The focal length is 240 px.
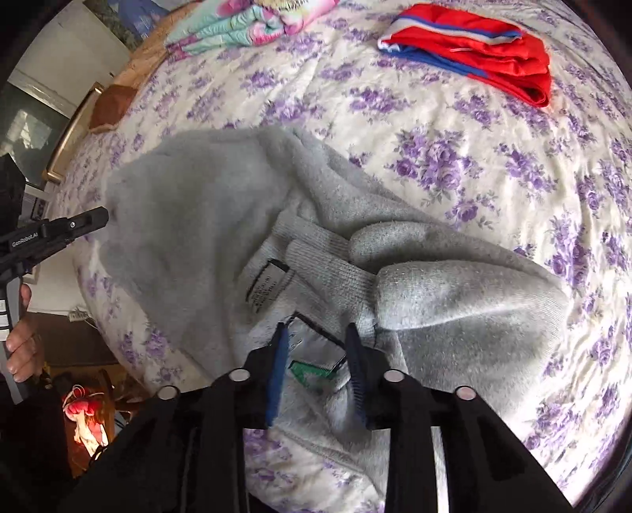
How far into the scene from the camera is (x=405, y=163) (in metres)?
0.18

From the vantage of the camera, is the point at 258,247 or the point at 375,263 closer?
the point at 375,263

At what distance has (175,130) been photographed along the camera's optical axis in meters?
0.28

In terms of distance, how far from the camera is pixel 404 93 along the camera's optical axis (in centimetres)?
19.1

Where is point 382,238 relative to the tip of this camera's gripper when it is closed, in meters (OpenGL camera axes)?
(0.036, 0.054, -0.005)

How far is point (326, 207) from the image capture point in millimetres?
159

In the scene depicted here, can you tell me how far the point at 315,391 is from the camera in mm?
125

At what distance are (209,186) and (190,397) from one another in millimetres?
191

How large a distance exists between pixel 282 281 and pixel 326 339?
0.152 feet

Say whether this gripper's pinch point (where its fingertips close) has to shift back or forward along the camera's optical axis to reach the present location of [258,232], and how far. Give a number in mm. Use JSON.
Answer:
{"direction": "forward", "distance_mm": 55}

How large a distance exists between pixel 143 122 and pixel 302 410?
54.9 cm

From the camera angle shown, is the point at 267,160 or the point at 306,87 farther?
the point at 306,87

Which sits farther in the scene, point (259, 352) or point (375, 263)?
point (375, 263)

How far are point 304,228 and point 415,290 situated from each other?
84 millimetres

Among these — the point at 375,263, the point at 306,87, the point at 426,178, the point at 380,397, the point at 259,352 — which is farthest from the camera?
the point at 306,87

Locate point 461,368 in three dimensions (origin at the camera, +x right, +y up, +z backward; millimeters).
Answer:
(77, -53, -104)

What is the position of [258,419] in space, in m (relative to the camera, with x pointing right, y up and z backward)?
(-0.019, -0.048, -0.065)

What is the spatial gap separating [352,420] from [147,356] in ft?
0.82

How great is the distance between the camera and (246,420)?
0.06 meters

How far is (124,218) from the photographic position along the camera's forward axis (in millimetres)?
200

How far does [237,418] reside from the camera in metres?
0.06

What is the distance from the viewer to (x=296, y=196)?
17.9cm

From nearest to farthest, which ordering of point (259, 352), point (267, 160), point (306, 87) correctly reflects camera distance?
point (259, 352), point (267, 160), point (306, 87)

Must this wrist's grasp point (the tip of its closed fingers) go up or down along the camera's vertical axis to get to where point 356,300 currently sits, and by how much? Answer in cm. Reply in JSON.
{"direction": "up", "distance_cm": 2.0}

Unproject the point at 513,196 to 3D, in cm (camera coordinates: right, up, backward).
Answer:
(16.1, 6.0, -14.5)

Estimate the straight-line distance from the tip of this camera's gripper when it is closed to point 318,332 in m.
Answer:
0.01

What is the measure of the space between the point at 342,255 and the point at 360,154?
109 millimetres
